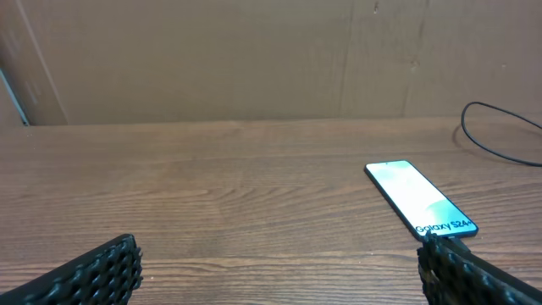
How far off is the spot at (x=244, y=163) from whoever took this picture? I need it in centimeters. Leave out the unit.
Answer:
46.3
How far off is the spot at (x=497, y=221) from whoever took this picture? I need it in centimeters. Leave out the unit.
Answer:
33.7
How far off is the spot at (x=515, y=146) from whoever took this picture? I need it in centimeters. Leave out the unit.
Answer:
50.3
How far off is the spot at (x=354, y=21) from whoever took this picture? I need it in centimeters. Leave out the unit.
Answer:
53.5
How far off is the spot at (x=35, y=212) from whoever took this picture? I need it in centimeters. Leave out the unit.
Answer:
36.7
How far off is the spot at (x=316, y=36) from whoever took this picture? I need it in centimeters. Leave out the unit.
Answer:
54.9
